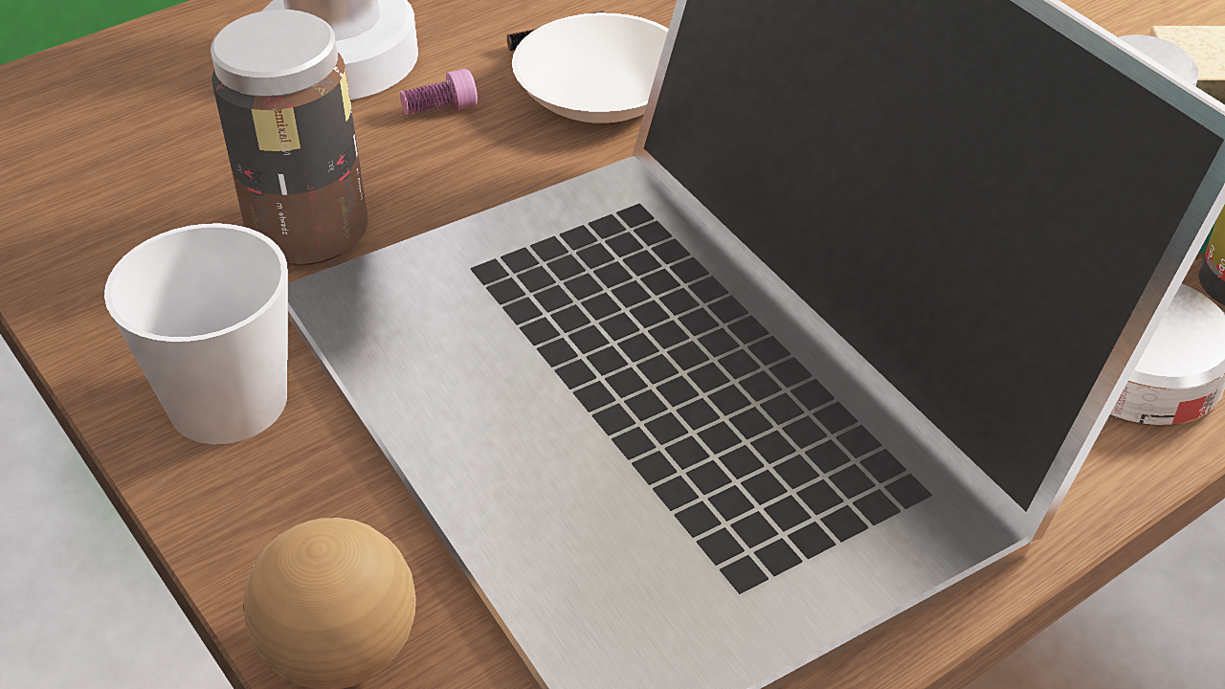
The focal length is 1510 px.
- Please report the distance between the lens and the jar at pixel (290, 133).
1) 796 mm 2) 1584 mm 3) 400 mm
- 1) 796 mm
- Please report the distance between the lens and the bowl at pixel (591, 65).
1) 633 mm 2) 1005 mm 3) 1594 mm 4) 2528 mm
- 2) 1005 mm
- Please report the distance between the lens and the bolt at pixel (442, 94).
1) 961 mm 2) 516 mm
- 1) 961 mm
- Please report the distance between the lens and the ball at pixel (329, 603).
1) 294 mm 2) 611 mm
- 2) 611 mm
